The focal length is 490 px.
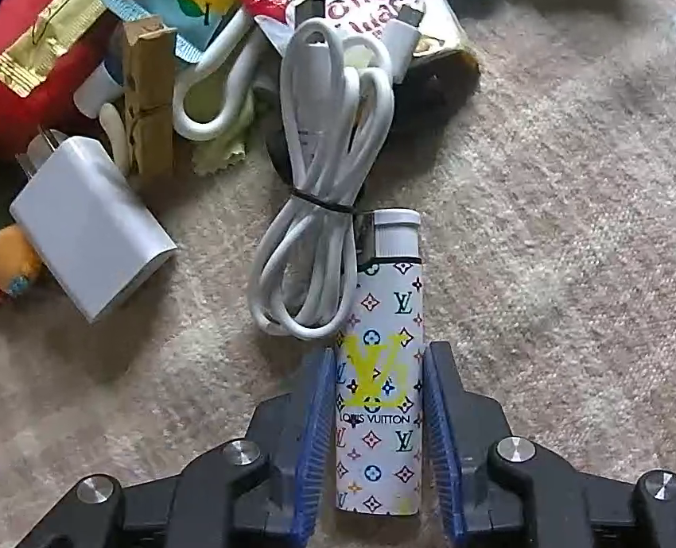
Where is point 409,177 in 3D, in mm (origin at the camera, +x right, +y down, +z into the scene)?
(19, -26, 130)

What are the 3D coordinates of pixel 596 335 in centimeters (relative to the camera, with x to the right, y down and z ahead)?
(6.5, 1.7, 11.2)

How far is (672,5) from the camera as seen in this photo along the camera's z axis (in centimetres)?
11.7

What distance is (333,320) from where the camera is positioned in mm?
118

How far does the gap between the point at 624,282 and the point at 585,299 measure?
0.012 m

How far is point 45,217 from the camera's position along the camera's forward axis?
0.395 feet

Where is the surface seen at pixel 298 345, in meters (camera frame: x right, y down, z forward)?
(-0.011, 0.019, 0.130)

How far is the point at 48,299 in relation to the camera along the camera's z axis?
155mm

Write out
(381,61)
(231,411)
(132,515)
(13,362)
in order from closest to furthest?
(132,515) → (381,61) → (231,411) → (13,362)

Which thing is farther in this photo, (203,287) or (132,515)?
(203,287)

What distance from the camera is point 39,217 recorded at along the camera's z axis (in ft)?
0.395

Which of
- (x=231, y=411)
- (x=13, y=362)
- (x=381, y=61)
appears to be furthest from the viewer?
(x=13, y=362)

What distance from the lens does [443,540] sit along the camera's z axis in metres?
0.113

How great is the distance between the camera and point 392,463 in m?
0.113

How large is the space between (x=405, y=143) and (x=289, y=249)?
1.80 inches

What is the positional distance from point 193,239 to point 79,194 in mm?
37

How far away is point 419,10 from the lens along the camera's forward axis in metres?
0.117

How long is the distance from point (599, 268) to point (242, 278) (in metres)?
0.097

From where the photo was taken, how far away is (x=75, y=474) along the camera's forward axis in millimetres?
142

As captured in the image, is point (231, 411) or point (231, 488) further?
point (231, 411)

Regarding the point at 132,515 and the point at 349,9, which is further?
the point at 349,9

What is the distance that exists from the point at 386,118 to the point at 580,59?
6.9cm

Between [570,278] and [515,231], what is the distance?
0.75 inches
